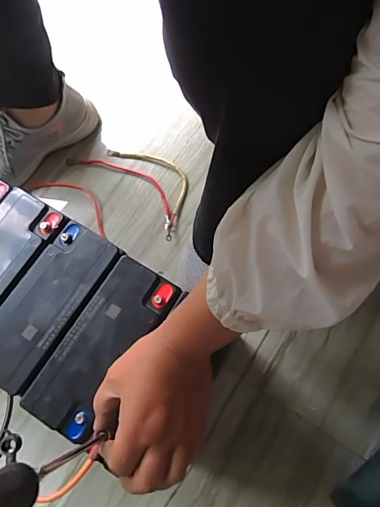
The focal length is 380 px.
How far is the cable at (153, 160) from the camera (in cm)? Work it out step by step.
Edges: (68, 161), (171, 240)
True size ≈ 21.8 cm
Size in the image = sqrt((171 - 68)^2 + (240 - 161)^2) = 130 px
Depth = focal length * true size / size in the image = 380 * 21.8 / 130 = 63.7 cm
